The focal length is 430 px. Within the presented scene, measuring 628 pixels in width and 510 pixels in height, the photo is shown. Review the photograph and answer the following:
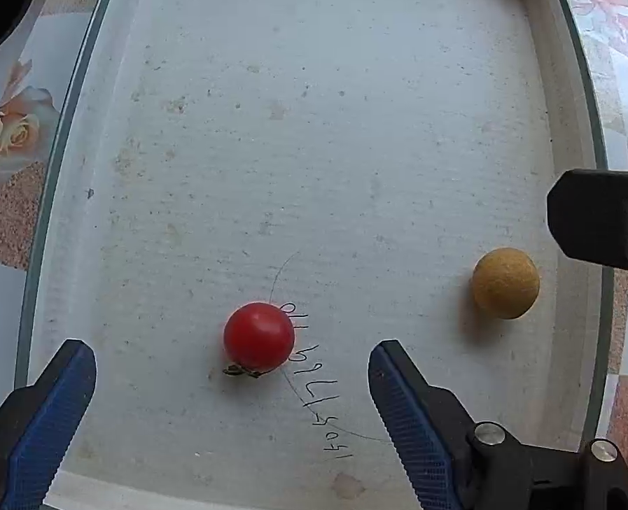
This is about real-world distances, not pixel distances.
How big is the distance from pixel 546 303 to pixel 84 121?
0.202 metres

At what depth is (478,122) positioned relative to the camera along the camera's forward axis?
0.176 metres

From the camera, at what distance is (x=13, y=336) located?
0.467 feet

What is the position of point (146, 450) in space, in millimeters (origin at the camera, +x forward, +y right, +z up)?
(142, -60, -75)

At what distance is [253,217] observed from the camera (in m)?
0.157

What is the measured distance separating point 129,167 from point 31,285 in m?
0.062

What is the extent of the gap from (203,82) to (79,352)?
118mm

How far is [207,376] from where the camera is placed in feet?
0.485

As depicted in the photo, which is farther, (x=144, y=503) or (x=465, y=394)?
(x=465, y=394)

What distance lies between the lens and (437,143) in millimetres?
171

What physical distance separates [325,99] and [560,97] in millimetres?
118

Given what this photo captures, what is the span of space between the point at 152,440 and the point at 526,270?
0.491 ft

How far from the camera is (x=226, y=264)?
15.4cm

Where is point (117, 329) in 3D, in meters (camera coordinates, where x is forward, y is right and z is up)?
(0.146, -0.071, -0.029)

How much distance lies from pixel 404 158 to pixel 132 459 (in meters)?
0.158

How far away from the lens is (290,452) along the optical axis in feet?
0.487

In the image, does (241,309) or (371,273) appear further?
(371,273)

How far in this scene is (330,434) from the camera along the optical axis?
0.151 metres

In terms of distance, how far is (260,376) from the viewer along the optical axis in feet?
0.493

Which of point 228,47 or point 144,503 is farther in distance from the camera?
point 228,47

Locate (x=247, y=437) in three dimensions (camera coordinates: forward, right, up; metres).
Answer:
(0.147, -0.022, -0.067)
